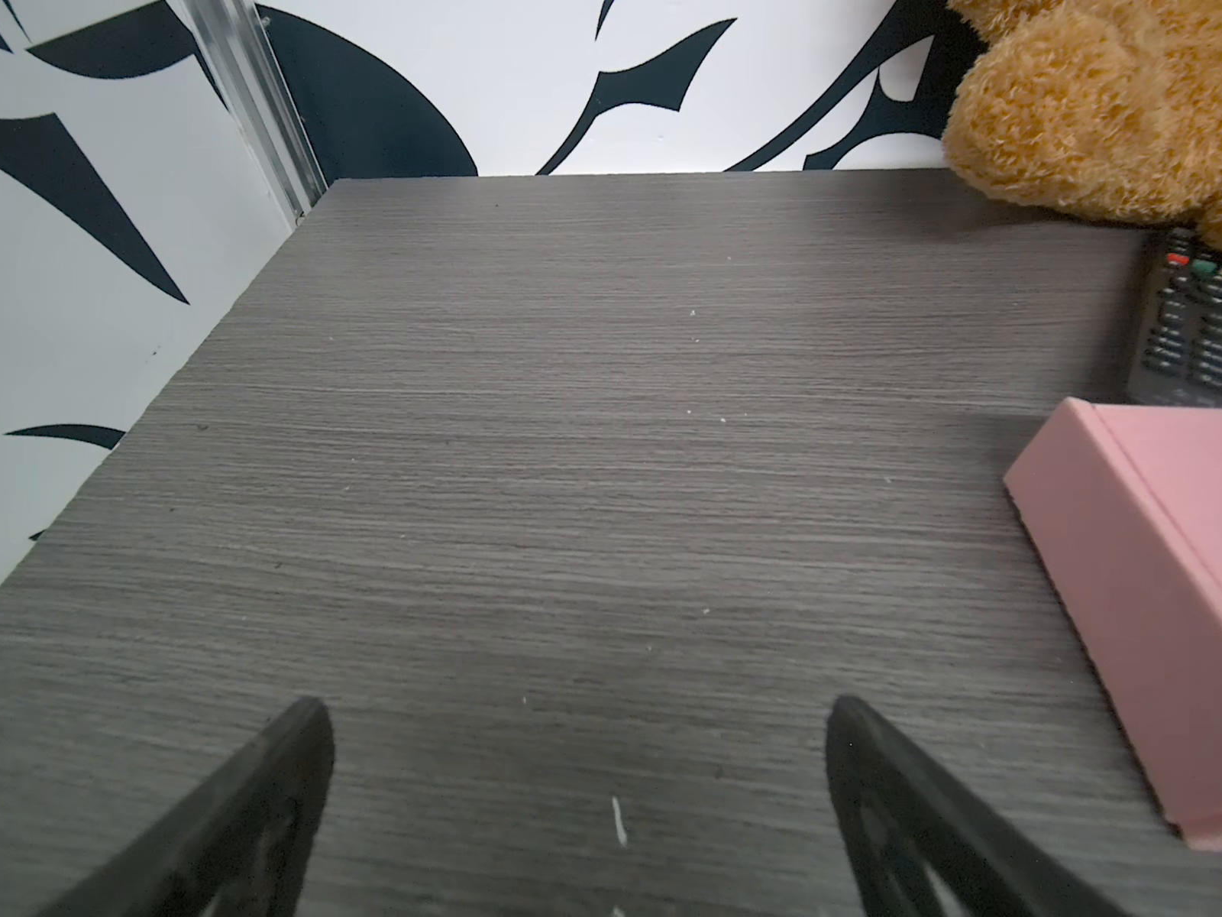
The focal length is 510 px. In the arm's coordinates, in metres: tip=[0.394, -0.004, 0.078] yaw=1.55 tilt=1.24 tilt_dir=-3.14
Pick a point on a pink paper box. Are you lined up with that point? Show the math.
Pink paper box: pixel (1146, 491)
Spot straight below the gripper: (584, 814)
Gap right in the image ~ 0.161 m
Gap up in the image ~ 0.059 m
Image right, in the arm's axes = (cos(yaw), sin(yaw)) = (cos(1.55), sin(1.55)) = (0.021, 1.000)
Image up, in the arm's axes = (-sin(yaw), cos(yaw)) = (-1.000, 0.021)
Move = gap right * image right + gap up * image up = 0.161 * (0.021, 1.000) + 0.059 * (-1.000, 0.021) = (-0.056, 0.162) m
Target = tip + move = (0.394, -0.004) + (-0.056, 0.162) = (0.338, 0.158) m
Distance to move = sqrt((-0.056)**2 + 0.162**2) = 0.171 m
Lined up (within 0.02 m)? 0.171 >= 0.02, so no
